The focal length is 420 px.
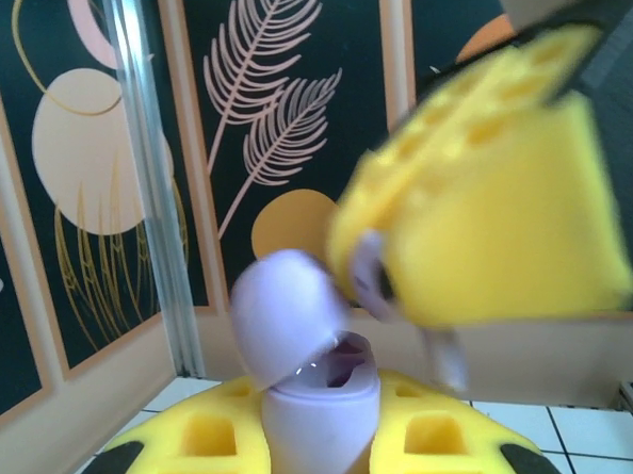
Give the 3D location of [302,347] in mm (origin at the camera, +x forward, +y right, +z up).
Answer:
(66, -2, -17)

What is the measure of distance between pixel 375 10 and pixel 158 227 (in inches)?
19.62

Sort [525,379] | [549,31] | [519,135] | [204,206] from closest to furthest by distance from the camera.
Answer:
[519,135]
[549,31]
[525,379]
[204,206]

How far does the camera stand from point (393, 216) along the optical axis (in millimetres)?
73

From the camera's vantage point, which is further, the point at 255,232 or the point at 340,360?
the point at 255,232

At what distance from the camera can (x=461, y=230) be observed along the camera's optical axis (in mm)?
63

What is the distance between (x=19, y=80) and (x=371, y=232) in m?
0.625

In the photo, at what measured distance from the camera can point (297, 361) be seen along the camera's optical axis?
6.6 centimetres

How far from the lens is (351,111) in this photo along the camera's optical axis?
637 mm

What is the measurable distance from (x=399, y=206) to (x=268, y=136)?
2.079 feet

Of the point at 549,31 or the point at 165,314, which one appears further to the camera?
the point at 165,314

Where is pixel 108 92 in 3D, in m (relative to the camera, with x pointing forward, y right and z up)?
(0.666, -0.331, 0.230)

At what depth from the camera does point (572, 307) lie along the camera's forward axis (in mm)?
65

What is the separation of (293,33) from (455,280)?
2.131ft

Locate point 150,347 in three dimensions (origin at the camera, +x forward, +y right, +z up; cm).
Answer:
(74.2, -29.4, -19.7)

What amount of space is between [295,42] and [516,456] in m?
0.662

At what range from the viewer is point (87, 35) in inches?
24.82

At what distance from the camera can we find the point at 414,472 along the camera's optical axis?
0.057 metres

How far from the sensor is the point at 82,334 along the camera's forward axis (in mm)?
602

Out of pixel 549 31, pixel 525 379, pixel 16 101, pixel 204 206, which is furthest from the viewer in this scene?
pixel 204 206

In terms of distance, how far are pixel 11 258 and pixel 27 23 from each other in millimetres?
301

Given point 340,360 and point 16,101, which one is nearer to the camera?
point 340,360

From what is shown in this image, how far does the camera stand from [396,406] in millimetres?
74
